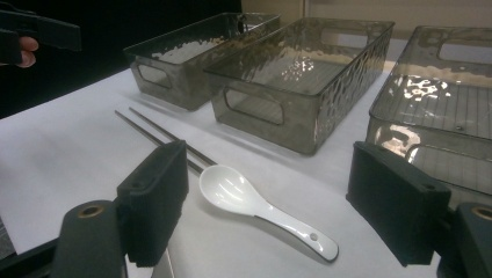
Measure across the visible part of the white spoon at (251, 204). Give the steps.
Physical size ≈ 13.4 cm
Endpoints: (202, 172), (332, 259)
Size in pixels = √((332 - 202)² + (259 - 172)²) = 156 px
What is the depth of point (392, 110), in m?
0.328
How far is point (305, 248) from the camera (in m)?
0.199
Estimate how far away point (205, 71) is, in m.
0.306
